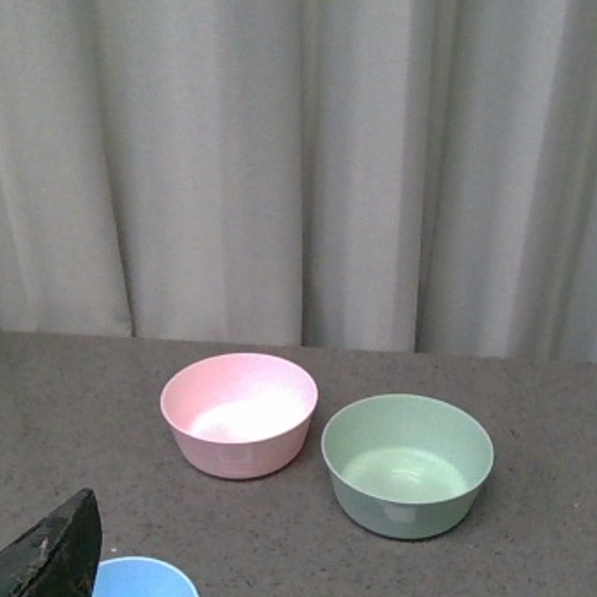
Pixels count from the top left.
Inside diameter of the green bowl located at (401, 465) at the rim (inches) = 4.3
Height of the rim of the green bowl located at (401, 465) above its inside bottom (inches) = 1.6
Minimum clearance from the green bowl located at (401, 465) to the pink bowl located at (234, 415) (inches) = 0.5
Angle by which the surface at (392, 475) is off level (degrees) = 6
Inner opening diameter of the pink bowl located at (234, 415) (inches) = 4.5
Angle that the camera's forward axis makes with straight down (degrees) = 64
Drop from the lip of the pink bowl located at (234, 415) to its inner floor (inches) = 1.7
